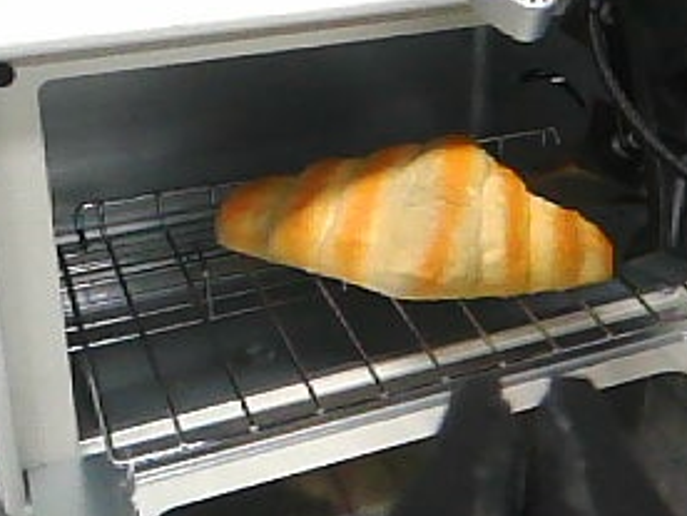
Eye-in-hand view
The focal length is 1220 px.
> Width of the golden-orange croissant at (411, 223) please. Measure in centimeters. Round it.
Approximately 6 centimeters.
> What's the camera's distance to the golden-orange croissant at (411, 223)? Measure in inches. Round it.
Approximately 18 inches.
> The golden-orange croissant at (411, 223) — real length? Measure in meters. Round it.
Approximately 0.14 meters.
